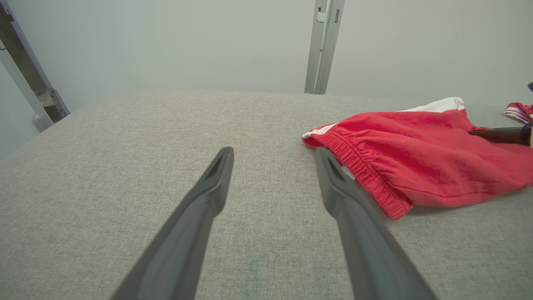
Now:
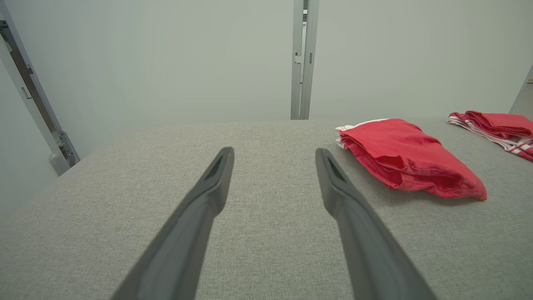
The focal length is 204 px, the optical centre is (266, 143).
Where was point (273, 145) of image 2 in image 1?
[279, 128]
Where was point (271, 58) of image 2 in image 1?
[288, 13]
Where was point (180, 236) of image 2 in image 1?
on the gripper
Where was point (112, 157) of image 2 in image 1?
[77, 128]
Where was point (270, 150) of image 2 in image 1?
[274, 135]
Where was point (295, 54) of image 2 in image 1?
[317, 9]
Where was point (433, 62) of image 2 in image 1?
[487, 34]
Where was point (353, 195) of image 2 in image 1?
on the gripper
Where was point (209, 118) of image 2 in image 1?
[211, 84]
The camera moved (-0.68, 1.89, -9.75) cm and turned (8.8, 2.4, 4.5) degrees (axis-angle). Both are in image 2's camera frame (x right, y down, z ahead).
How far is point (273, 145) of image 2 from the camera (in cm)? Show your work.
Same point in image 1: (279, 128)
Lens distortion: small
Without the rotation = (279, 128) rotated by (-8.8, -2.4, -4.5) degrees = (270, 159)
Parallax in y = 159 - 145 = 14 px
Pixels from centre = 159 - 143 = 16 px
Depth = (focal length · move down - pixels from centre · move ahead) / parallax = (204 · 1.89 - 16 · (-9.75)) / 14 = (385.56 - (-156)) / 14 = 541.56 / 14 = 38.7 cm
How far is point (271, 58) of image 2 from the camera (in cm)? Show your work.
Same point in image 1: (288, 13)
Lens distortion: small
Without the rotation = (288, 13) rotated by (-8.8, -2.4, -4.5) degrees = (270, 53)
Parallax in y = 53 - 58 = -5 px, too small to triangulate
Depth by eye ≈ 73.7 cm
